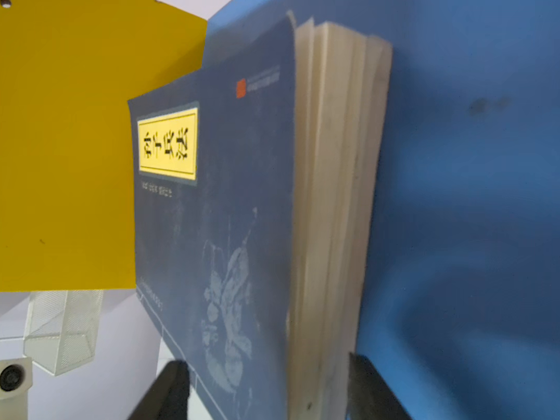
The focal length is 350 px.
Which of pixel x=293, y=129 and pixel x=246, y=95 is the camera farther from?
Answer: pixel x=246, y=95
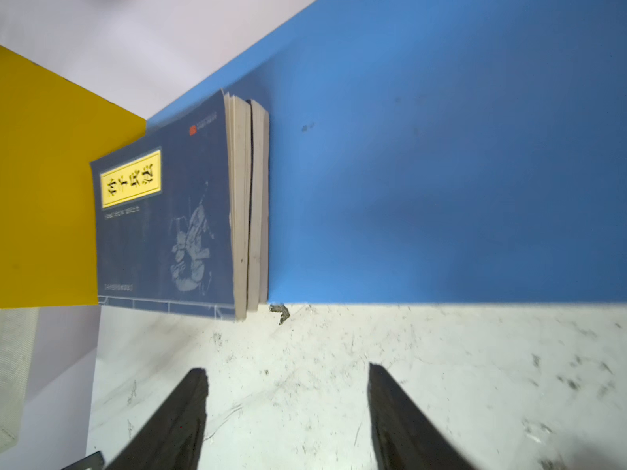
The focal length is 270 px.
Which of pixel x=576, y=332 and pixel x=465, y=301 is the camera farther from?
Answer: pixel x=576, y=332
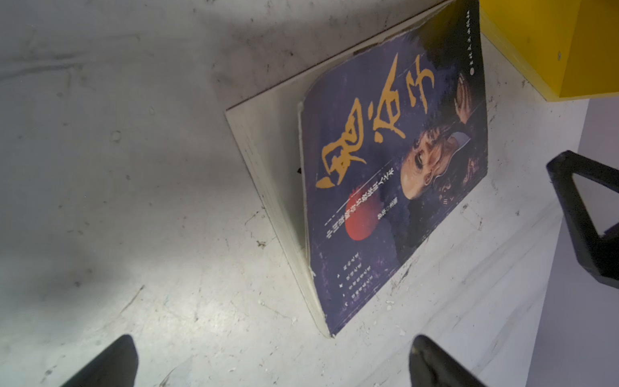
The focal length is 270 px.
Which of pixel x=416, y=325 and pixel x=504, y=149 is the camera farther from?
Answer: pixel x=504, y=149
